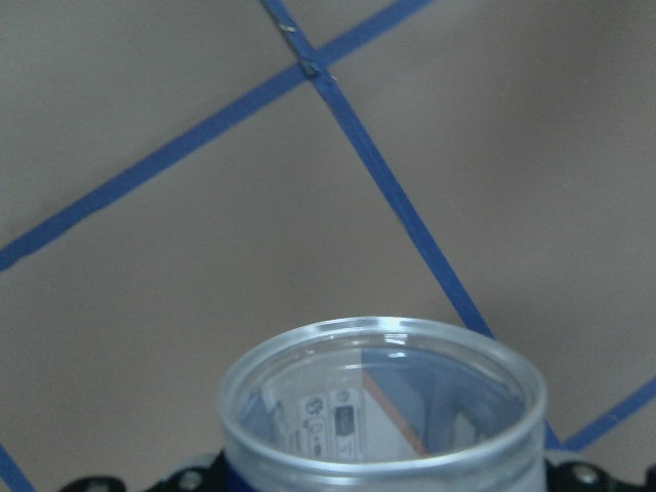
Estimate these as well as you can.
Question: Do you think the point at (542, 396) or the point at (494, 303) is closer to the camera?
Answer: point at (542, 396)

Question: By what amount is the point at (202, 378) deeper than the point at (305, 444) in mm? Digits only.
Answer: 79

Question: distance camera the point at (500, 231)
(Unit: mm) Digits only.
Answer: 250

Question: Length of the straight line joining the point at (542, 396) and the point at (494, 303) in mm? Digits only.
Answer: 64

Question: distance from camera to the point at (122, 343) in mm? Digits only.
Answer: 236

